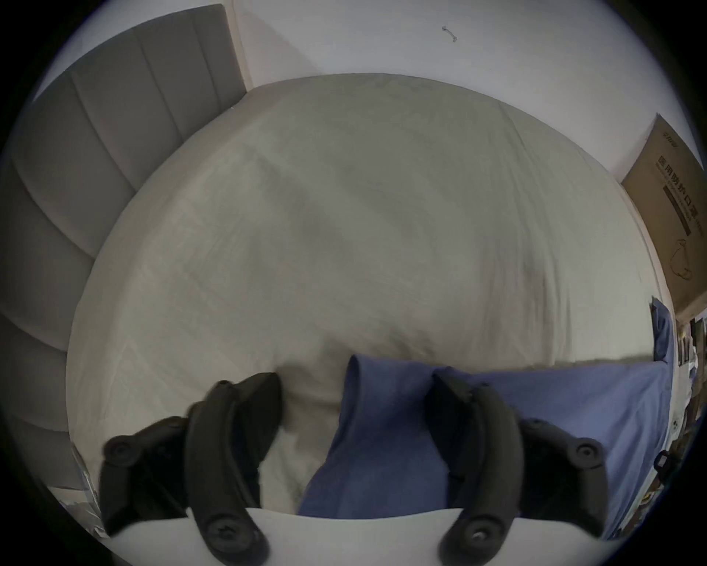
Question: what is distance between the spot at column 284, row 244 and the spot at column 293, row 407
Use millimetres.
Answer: 94 millimetres

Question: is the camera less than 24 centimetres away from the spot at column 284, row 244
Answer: Yes

